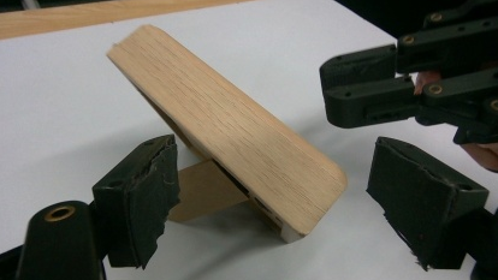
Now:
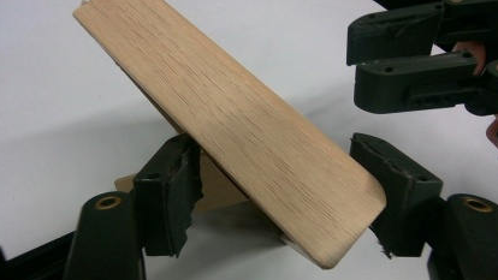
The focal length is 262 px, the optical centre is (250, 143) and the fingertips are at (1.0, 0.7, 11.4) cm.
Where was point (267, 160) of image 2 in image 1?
[256, 157]
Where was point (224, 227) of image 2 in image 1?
[229, 228]
